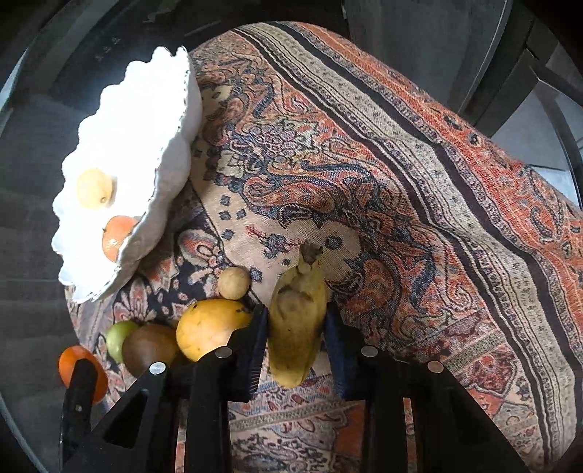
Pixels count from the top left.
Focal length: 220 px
Q1. Which lies at the greater depth: point (x=163, y=315) or point (x=421, y=276)?
A. point (x=163, y=315)
B. point (x=421, y=276)
A1. A. point (x=163, y=315)

Q2. How far is point (x=225, y=316) from where the picture was taken?
A. 5.2 in
B. 19.9 in
C. 10.2 in
A2. A. 5.2 in

Q3. What's the camera's distance to point (x=280, y=156)?
A. 10.2 in
B. 3.8 in
C. 6.2 in
A3. C. 6.2 in

Q4. If I'm looking through this camera, how far away is point (x=241, y=91)?
A. 14.8 in
B. 6.8 in
C. 32.0 in
D. 3.1 in
A4. B. 6.8 in

Q5. Depth order question: does point (x=165, y=109) come after point (x=117, y=353) going away from the camera?
A. No
B. Yes
A5. B. Yes

Q6. Estimate the true distance between point (x=225, y=316) and point (x=117, y=353).
A. 5.8 in
B. 4.1 in
A6. A. 5.8 in

